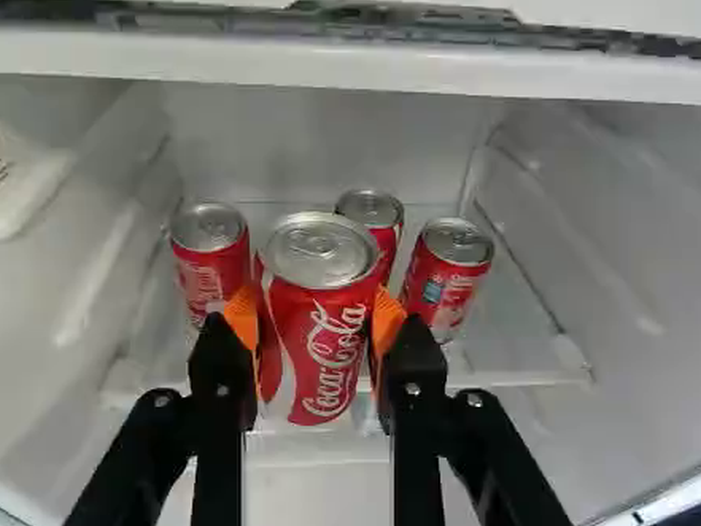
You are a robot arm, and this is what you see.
(1) What depth would a depth sensor at the camera report for the spot at <212, 204> (cm)?
Solution: 29 centimeters
(2) Which is the closer of the two, the spot at <697, 167> or the spot at <24, 191>?
Solution: the spot at <24, 191>
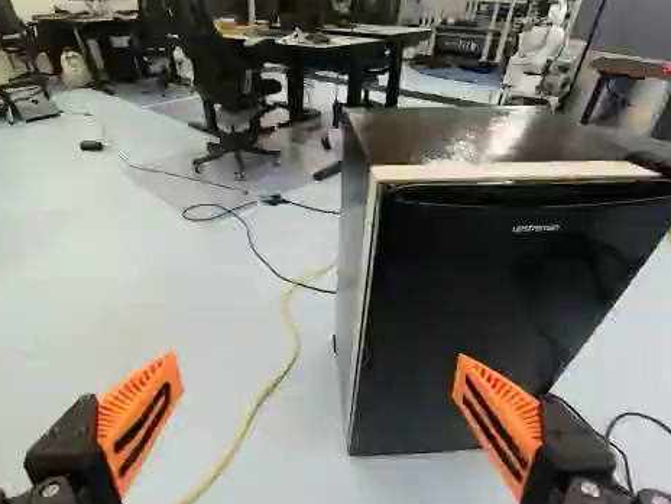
(3) What depth would a depth sensor at the camera report for the spot at <156, 80> (cm)?
Solution: 535 centimeters
(4) Which is the closer of the two, the spot at <391, 259> or the spot at <12, 70>?
Solution: the spot at <391, 259>
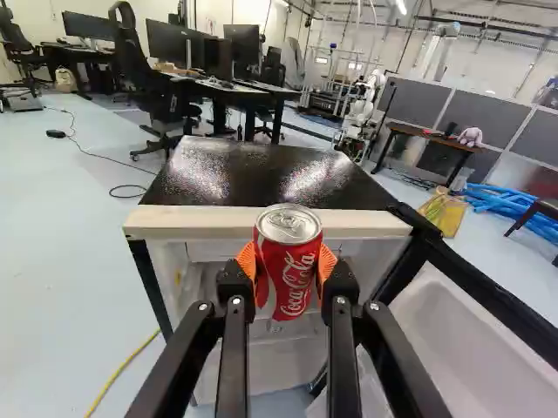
(5) What depth would a depth sensor at the camera report for the spot at <360, 229> (cm)?
Solution: 34 centimeters
(6) Which is the closer of the two, the spot at <211, 228> or the spot at <110, 247>?
Solution: the spot at <211, 228>
